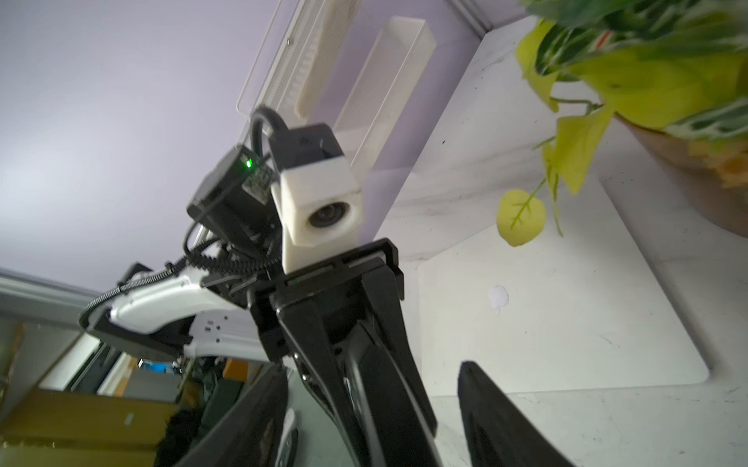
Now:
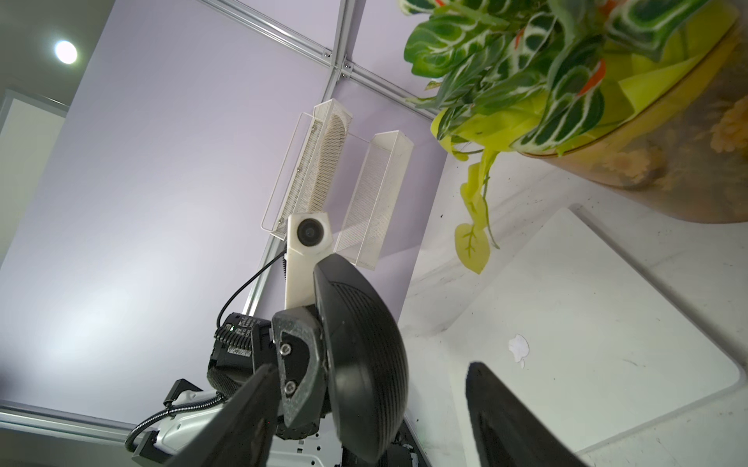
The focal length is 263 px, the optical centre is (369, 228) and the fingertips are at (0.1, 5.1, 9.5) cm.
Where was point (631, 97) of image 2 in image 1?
out of view
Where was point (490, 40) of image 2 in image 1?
out of view
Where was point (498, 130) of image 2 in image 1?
[643, 90]
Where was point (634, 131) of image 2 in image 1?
out of view
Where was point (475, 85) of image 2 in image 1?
[633, 5]
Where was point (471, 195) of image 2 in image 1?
[558, 161]
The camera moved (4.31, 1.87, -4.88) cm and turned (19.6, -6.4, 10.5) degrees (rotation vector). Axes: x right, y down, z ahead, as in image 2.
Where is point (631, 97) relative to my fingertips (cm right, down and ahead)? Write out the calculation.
Match in image 1: out of view, so can't triangulate
Depth ≈ 13.5 cm
Right of the camera ≈ 13.5 cm
Down from the camera ≈ -6.3 cm
Offset = (right, down, depth) - fingertips = (13.5, -6.3, 13.5) - (0.1, 5.1, 9.5) = (13.4, -11.4, 4.0) cm
Between the fingers? no
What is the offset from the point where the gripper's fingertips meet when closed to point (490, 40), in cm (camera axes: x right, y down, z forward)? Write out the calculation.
Match in image 1: out of view, so can't triangulate
Depth ≈ 15.3 cm
Right of the camera ≈ 7.1 cm
Down from the camera ≈ -10.2 cm
Offset = (right, down, depth) - fingertips = (7.1, -10.2, 15.3) - (0.1, 5.1, 9.5) = (7.0, -15.3, 5.8) cm
Between the fingers? no
